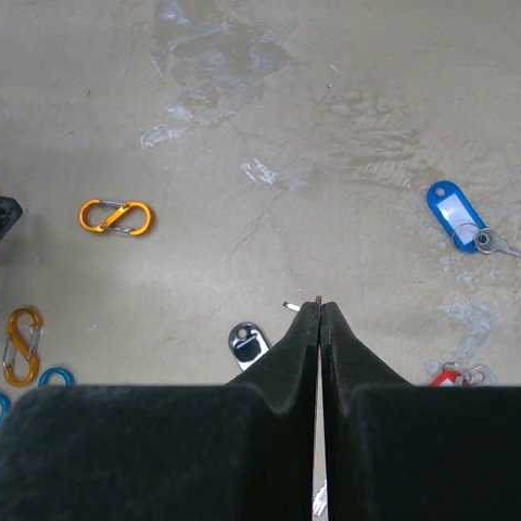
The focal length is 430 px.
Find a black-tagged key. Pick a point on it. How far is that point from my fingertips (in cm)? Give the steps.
Where the fingertips would meet: at (319, 311), depth ~ 15.0 cm
Black-tagged key: at (248, 344), depth ~ 26.6 cm
Forward = object depth - fingertip depth = 26.6 - 15.0 = 11.6 cm
Right of the fingertips ~ -4.6 cm
Down from the fingertips ~ 3.3 cm
Straight-line distance = sqrt(forward**2 + right**2 + down**2) = sqrt(11.6**2 + (-4.6)**2 + 3.3**2) = 12.9 cm
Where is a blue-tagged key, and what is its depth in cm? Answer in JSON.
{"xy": [454, 216], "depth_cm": 25.9}
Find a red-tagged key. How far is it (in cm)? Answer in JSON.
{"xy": [447, 377], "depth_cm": 25.2}
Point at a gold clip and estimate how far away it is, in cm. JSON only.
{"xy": [20, 345], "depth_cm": 28.3}
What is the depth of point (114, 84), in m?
0.295
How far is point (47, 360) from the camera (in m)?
0.281
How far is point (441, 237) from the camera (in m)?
0.262
